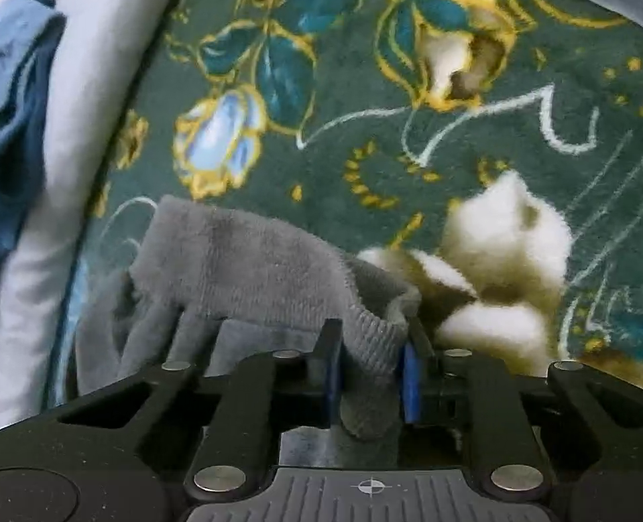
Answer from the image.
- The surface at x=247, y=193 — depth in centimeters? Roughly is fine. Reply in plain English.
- From the lens, the surface at x=247, y=193 is about 26 cm away.
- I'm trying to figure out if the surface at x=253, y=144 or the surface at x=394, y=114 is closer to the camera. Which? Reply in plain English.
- Of the surface at x=253, y=144 and the surface at x=394, y=114, nearest the camera position is the surface at x=394, y=114.
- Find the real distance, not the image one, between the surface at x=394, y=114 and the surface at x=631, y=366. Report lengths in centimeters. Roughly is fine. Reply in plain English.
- The estimated distance from the surface at x=631, y=366 to the surface at x=394, y=114 is 14 cm.
